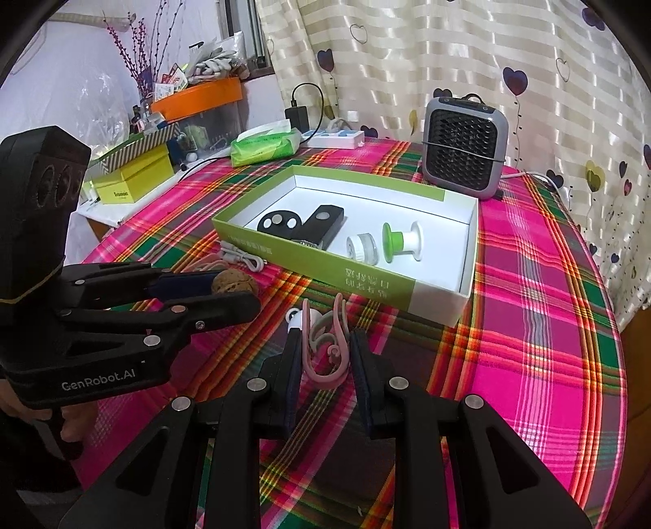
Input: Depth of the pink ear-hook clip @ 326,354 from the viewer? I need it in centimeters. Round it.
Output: About 12 centimetres.
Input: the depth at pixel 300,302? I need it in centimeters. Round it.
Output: About 19 centimetres.
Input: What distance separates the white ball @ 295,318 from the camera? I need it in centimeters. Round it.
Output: 15 centimetres.
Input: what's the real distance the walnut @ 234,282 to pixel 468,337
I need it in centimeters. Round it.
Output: ~16 centimetres
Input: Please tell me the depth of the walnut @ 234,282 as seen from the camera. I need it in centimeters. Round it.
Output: 14 centimetres or so.
